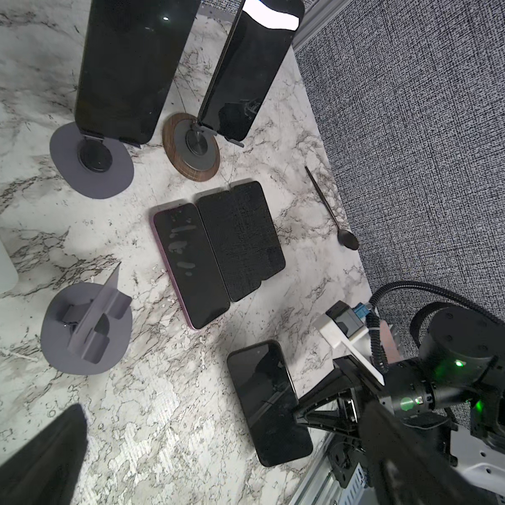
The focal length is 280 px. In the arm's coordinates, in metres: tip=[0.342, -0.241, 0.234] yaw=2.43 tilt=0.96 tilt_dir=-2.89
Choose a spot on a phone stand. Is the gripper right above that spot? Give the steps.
Phone stand: pixel (97, 348)
Where the gripper would land: (66, 373)
Error right in the picture ~ 0.009 m
Error up in the picture ~ 0.020 m
Picture right, in the arm's axes = (cos(yaw), sin(yaw)) = (cos(2.43), sin(2.43)) = (-0.757, 0.653)
Picture up, in the arm's axes = (-sin(yaw), cos(yaw)) = (-0.653, -0.757)
Move = error right * picture right + error up * picture up = 0.009 * (-0.757, 0.653) + 0.020 * (-0.653, -0.757) = (-0.020, -0.009) m
Goal = tip + move = (0.342, -0.241) + (-0.020, -0.009) = (0.322, -0.250) m
Length of the move = sqrt((-0.020)**2 + (-0.009)**2) = 0.022 m
Lined up (within 0.02 m)? 0.022 >= 0.02, so no
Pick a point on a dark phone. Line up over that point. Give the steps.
Dark phone: pixel (268, 19)
Where the gripper would land: (66, 373)
Error right in the picture ~ 0.111 m
Error up in the picture ~ 0.321 m
Picture right, in the arm's axes = (cos(yaw), sin(yaw)) = (cos(2.43), sin(2.43)) = (-0.757, 0.653)
Picture up, in the arm's axes = (-sin(yaw), cos(yaw)) = (-0.653, -0.757)
Move = error right * picture right + error up * picture up = 0.111 * (-0.757, 0.653) + 0.321 * (-0.653, -0.757) = (-0.294, -0.171) m
Goal = tip + move = (0.342, -0.241) + (-0.294, -0.171) = (0.048, -0.412) m
Length of the move = sqrt((-0.294)**2 + (-0.171)**2) = 0.340 m
Lined up before the move (within 0.02 m)? 0.340 >= 0.02, so no
